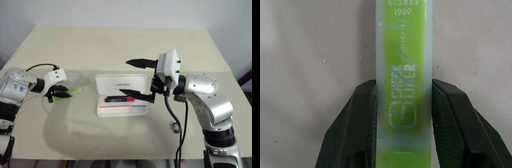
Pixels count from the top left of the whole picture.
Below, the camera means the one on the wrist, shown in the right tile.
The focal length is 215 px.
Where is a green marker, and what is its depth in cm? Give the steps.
Position in the image: (404, 96)
Edges: (377, 85), (431, 85)
Size in the image = 431 - 377 = 54 px
Physical size ≈ 2.4 cm
Distance = focal length × physical size / size in the image = 215 × 2.4 / 54 = 9.6 cm
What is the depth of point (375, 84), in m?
0.097
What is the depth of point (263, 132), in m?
0.117
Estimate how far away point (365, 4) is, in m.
0.098
